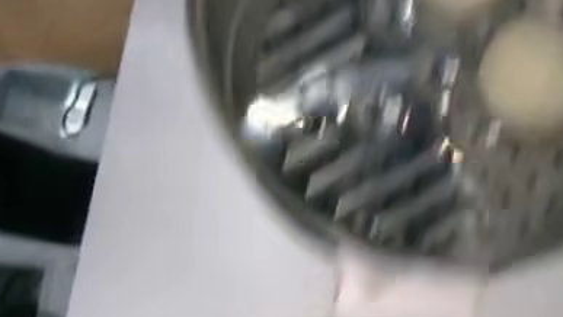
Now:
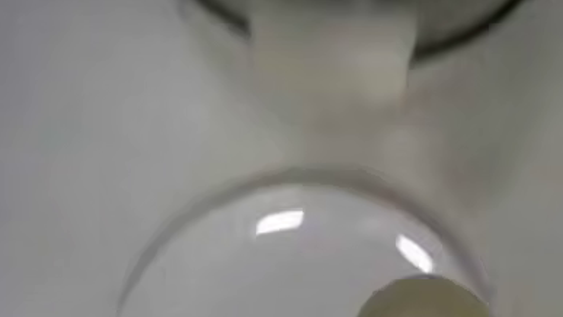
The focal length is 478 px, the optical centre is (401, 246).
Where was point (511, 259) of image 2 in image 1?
out of view
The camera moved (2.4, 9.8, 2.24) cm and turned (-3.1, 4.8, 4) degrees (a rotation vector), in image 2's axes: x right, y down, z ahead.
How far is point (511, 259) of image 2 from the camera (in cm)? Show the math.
In image 1: out of view, so can't triangulate
Depth ≈ 45.3 cm
